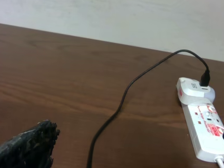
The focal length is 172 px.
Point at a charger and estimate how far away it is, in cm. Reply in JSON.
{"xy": [205, 78], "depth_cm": 34.3}
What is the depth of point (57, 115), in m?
0.300
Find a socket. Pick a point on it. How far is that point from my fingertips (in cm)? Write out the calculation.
Where the fingertips would meet: pixel (135, 135), depth: about 9.5 cm
Socket: pixel (206, 131), depth: about 29.0 cm
Ahead = object depth - fingertip depth = 29.0 - 9.5 = 19.5 cm
Right of the fingertips: about 12.0 cm
Down from the fingertips: about 6.7 cm
Distance = sqrt(ahead^2 + right^2 + down^2) = sqrt(19.5^2 + 12.0^2 + 6.7^2) = 23.9 cm
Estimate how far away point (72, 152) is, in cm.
24.7
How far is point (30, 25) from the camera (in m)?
0.594
